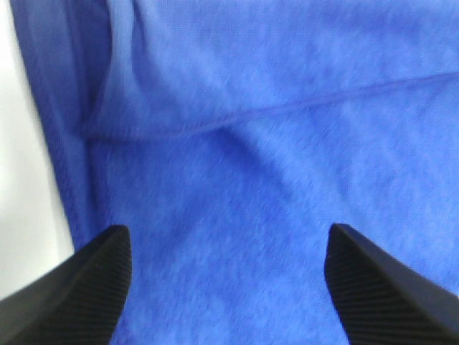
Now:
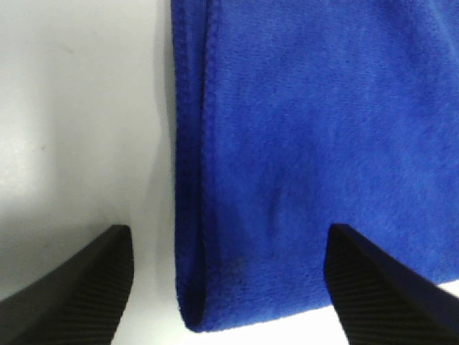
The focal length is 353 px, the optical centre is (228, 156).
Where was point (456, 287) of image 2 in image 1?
out of view
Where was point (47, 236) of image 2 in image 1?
out of view
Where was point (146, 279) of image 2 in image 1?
out of view
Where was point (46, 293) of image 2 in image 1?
on the gripper
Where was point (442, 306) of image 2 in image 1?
on the gripper
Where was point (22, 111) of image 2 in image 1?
out of view
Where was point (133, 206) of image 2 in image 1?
out of view
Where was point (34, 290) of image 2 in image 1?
on the gripper
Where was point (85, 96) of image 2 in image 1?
out of view
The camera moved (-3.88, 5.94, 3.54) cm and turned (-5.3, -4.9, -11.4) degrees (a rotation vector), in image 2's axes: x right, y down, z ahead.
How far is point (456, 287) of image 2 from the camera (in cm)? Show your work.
Same point in image 1: out of view, so can't triangulate
Estimated depth ~ 19.1 cm
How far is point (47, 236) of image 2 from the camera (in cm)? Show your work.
Same point in image 1: out of view, so can't triangulate
Estimated depth ~ 11.1 cm
